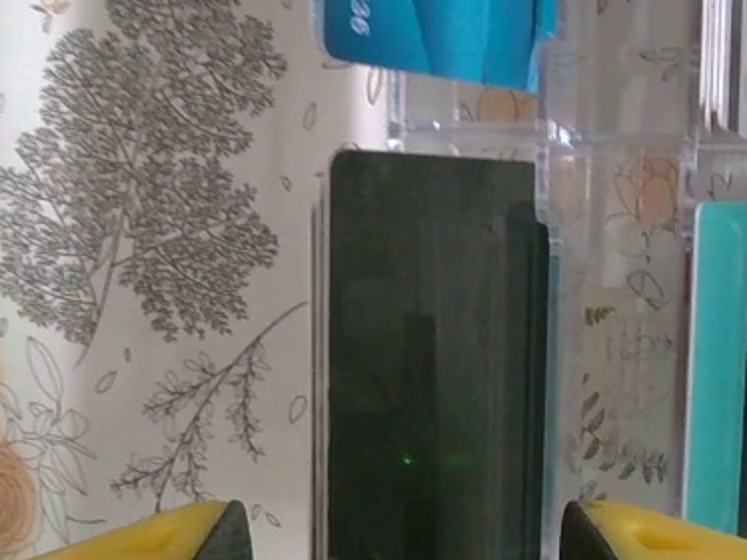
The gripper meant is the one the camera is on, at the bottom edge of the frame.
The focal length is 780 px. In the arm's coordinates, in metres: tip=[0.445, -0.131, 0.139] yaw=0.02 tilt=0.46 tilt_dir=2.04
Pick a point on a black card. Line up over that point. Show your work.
Black card: pixel (434, 415)
Going straight down, the gripper lands at: (428, 493)
Offset right in the picture ≈ 0.000 m
Offset up in the picture ≈ 0.011 m
Picture right, in the arm's axes = (cos(yaw), sin(yaw)) = (cos(0.02), sin(0.02)) = (1.000, 0.020)
Picture up, in the arm's axes = (-sin(yaw), cos(yaw)) = (-0.020, 1.000)
Move = offset right × picture right + offset up × picture up = 0.000 × (1.000, 0.020) + 0.011 × (-0.020, 1.000) = (0.000, 0.011) m
Goal = tip + move = (0.445, -0.131) + (0.000, 0.011) = (0.445, -0.120) m
Length of the move = √(0.000² + 0.011²) = 0.011 m
Lined up before moving (within 0.02 m)? 0.011 < 0.02, so yes
